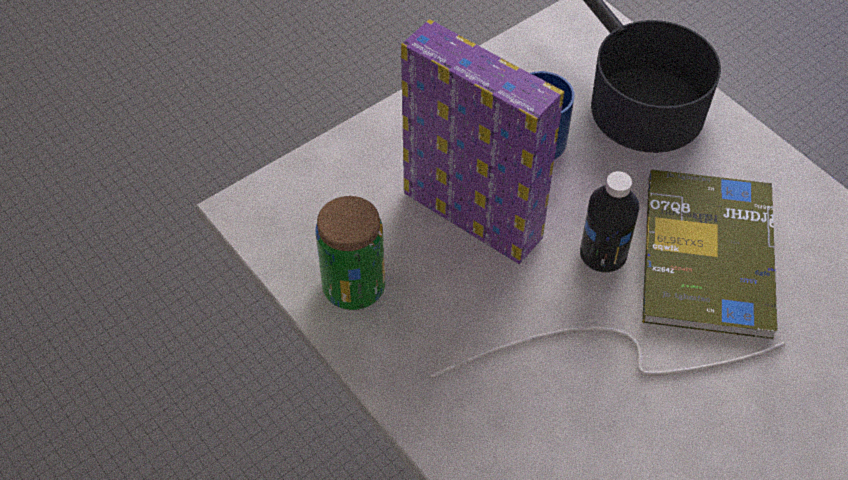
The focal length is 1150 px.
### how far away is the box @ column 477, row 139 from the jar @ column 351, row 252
0.20 metres

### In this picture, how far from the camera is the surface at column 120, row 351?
2.22 metres

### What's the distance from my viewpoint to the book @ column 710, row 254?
1.49 metres

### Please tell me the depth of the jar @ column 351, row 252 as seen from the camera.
1.35 metres

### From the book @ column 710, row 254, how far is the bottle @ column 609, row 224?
0.17 metres

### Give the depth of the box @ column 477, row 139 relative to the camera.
1.37 metres

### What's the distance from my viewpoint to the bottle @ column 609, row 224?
1.41 metres

